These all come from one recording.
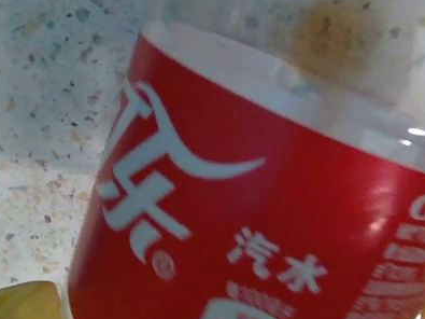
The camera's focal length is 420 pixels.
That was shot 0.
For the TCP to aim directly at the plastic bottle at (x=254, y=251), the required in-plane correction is 0.002 m to the right and 0.036 m up.
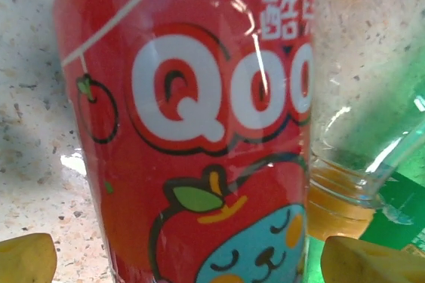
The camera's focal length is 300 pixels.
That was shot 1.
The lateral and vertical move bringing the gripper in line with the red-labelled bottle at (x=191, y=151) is 0.001 m to the right and 0.047 m up.
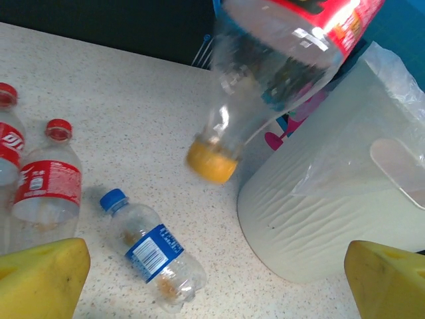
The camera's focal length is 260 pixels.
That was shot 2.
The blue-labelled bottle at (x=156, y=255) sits 0.211 m from the gripper's fingertips.
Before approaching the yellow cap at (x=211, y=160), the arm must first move 0.003 m to the left and 0.006 m up.
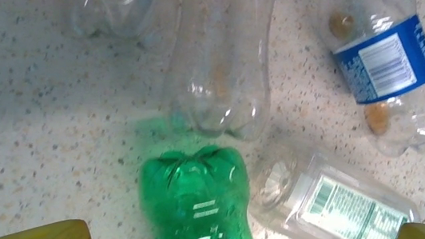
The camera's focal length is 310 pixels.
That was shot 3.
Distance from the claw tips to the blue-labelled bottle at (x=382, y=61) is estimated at 0.154 m.
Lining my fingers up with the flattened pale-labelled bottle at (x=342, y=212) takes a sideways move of 0.057 m to the right.
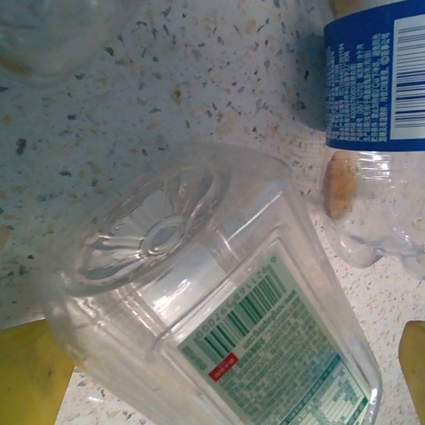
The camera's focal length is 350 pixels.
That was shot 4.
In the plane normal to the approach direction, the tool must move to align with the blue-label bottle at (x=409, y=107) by 0.050 m to the right and 0.055 m up.
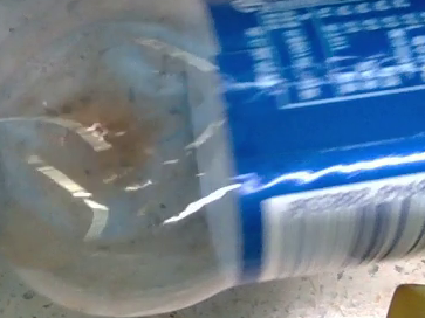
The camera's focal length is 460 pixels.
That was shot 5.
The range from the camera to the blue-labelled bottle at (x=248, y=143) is 0.064 m.
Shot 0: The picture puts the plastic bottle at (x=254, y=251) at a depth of 0.056 m.
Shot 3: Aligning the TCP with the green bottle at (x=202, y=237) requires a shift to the left.
